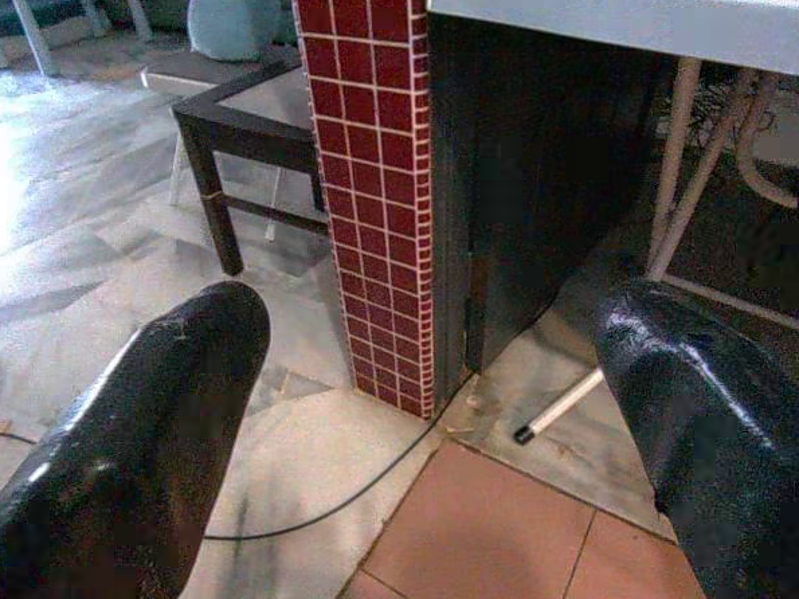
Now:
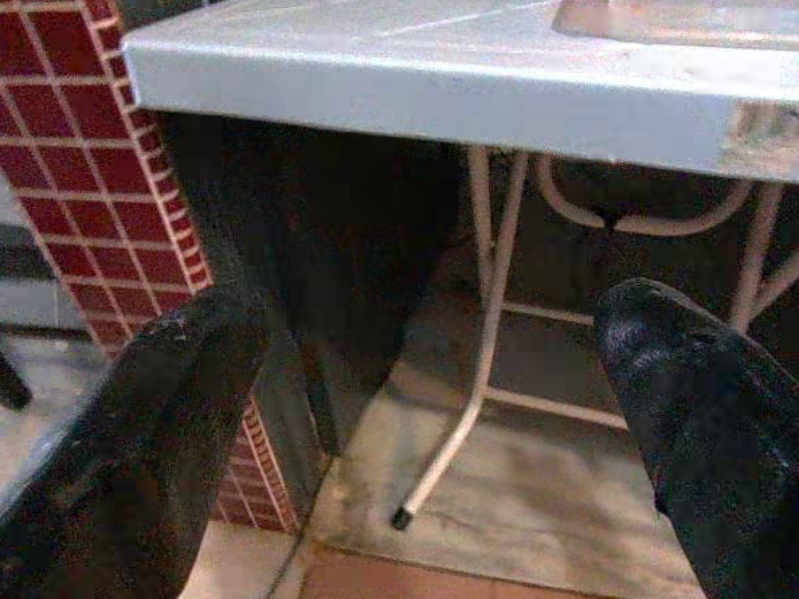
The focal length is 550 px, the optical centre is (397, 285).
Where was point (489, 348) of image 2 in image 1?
hidden
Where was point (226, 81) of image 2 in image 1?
out of view
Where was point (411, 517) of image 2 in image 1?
[532, 437]
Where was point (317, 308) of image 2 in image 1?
[499, 226]
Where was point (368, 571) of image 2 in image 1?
[485, 467]
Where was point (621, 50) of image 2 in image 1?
out of view
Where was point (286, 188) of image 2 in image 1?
[504, 111]
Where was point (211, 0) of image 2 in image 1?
out of view
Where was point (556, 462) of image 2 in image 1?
hidden
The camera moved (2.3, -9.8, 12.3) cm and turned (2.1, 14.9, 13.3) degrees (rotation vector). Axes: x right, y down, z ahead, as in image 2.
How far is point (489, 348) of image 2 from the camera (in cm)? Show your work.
Same point in image 1: hidden, so can't triangulate
Depth ~ 87.5 cm
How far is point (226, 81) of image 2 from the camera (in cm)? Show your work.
Same point in image 1: out of view, so can't triangulate
Depth ~ 37.0 cm
